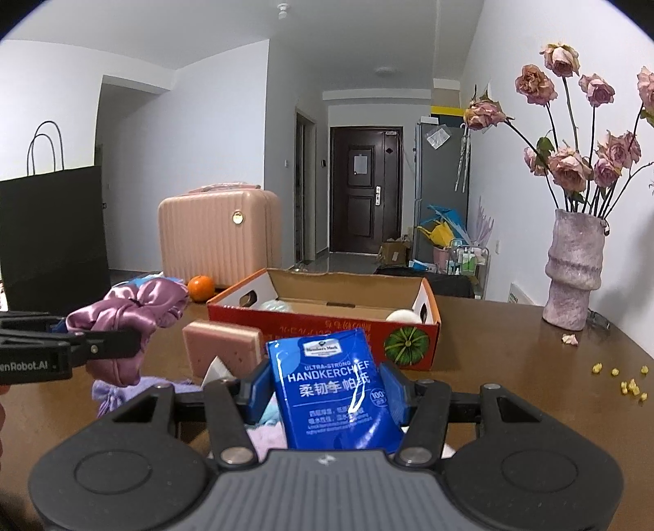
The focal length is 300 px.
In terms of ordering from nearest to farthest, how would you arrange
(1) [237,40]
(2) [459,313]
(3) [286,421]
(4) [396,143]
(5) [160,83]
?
(3) [286,421], (2) [459,313], (1) [237,40], (5) [160,83], (4) [396,143]

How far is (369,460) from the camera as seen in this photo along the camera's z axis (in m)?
0.056

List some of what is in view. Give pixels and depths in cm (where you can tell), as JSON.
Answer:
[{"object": "pink sponge block", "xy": [221, 347], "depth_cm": 33.1}, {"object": "black paper bag", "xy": [49, 237]}, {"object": "open red cardboard box", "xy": [327, 315]}, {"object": "blue handkerchief tissue pack", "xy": [331, 392], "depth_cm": 12.2}, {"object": "lilac pouch", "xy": [119, 392]}]

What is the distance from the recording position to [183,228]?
65.6 centimetres

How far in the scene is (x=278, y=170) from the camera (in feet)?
9.875

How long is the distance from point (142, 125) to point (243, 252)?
3709 millimetres

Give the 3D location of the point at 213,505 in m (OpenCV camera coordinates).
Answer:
(-0.020, 0.036, 0.040)

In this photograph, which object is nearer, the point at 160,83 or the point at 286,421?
the point at 286,421

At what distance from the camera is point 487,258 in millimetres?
1877

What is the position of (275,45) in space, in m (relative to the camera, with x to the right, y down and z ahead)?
(-0.547, -2.608, 2.347)

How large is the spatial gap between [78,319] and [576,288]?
710 millimetres

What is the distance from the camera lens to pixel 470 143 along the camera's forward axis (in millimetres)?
2471

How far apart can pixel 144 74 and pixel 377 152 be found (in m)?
3.529

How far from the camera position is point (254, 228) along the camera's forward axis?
2.039 ft

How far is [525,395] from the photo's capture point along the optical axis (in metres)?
0.310

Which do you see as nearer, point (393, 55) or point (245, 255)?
point (245, 255)

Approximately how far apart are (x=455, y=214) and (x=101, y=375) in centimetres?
272.6

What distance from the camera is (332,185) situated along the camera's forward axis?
4.721 meters
